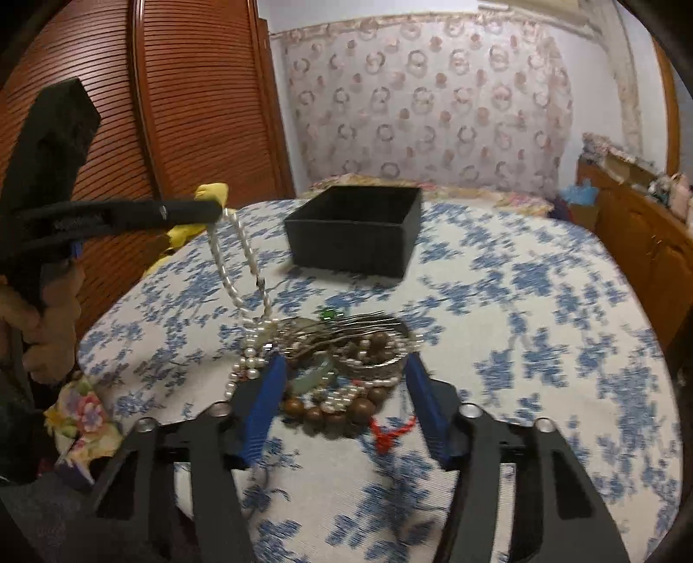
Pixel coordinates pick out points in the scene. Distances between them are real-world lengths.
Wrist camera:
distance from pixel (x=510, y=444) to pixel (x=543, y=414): 10.6 centimetres
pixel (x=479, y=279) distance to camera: 24.1 centimetres
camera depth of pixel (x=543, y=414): 12.4 centimetres
